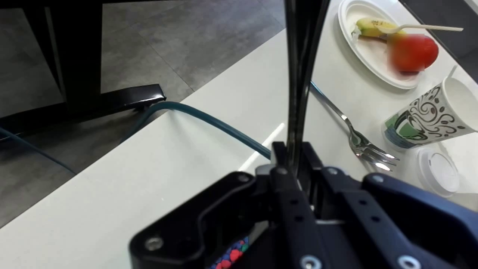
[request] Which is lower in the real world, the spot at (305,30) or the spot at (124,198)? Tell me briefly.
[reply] It's the spot at (124,198).
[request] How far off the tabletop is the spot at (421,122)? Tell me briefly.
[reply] It's 6.5cm up.
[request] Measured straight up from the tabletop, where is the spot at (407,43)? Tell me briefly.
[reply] Its height is 4.5cm.
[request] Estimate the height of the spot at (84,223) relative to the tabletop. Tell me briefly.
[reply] Its height is 0.0cm.
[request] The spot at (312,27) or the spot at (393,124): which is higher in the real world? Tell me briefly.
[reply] It's the spot at (312,27).
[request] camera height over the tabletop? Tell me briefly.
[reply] It's 27.4cm up.
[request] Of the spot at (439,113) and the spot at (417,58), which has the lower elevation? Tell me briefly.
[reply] It's the spot at (417,58).
